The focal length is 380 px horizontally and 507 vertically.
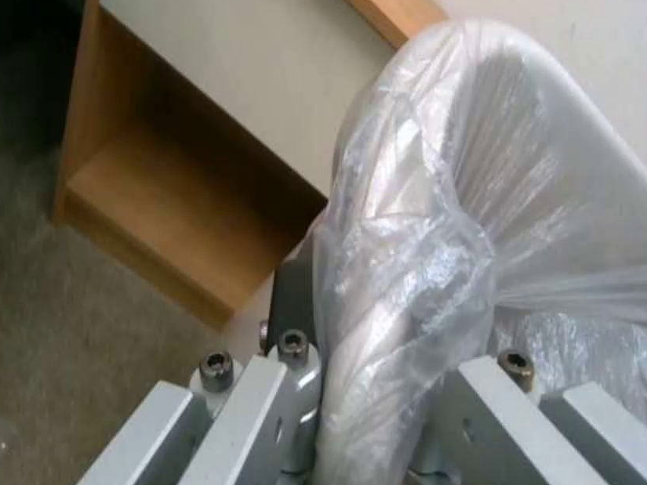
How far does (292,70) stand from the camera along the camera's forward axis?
398 mm

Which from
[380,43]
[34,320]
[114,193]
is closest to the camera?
[380,43]

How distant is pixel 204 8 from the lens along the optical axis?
15.11 inches

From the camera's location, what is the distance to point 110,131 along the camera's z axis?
22.90 inches

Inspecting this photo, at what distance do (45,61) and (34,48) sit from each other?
0.028m

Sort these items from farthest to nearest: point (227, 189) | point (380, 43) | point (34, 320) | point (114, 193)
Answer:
point (227, 189) → point (114, 193) → point (34, 320) → point (380, 43)

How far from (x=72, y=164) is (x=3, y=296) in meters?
0.154

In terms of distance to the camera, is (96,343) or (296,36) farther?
(96,343)

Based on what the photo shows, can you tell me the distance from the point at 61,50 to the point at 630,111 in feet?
3.388

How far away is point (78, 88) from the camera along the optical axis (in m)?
0.452

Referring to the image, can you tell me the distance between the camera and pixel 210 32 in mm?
394

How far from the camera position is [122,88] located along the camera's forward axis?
0.550 metres

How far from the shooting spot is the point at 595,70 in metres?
0.658

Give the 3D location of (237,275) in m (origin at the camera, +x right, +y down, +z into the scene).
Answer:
(-0.143, 0.041, 0.625)

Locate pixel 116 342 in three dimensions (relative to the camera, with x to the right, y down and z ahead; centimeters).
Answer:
(-28.7, 10.3, 51.2)

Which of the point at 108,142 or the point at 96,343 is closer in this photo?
the point at 96,343

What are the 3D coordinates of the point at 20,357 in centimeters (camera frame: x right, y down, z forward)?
(-36.5, 10.4, 43.7)

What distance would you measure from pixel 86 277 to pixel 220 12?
13.79 inches

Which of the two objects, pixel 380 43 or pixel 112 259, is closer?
pixel 380 43

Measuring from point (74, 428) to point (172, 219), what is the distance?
26.2cm

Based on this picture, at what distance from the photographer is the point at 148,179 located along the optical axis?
0.616 metres

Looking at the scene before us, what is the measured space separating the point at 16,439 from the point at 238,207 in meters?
0.418

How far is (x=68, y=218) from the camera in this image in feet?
1.796
